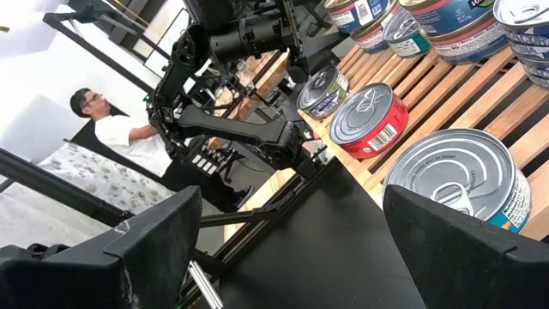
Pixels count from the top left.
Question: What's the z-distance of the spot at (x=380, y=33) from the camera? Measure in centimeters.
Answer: around 39.8 centimeters

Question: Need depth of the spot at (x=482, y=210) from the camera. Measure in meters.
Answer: around 0.162 meters

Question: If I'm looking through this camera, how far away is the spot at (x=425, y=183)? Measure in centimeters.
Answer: around 20.1 centimeters

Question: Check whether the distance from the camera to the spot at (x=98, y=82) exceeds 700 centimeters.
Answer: no

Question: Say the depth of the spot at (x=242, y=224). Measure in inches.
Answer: around 31.4 inches

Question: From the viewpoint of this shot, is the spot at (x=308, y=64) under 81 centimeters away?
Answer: yes

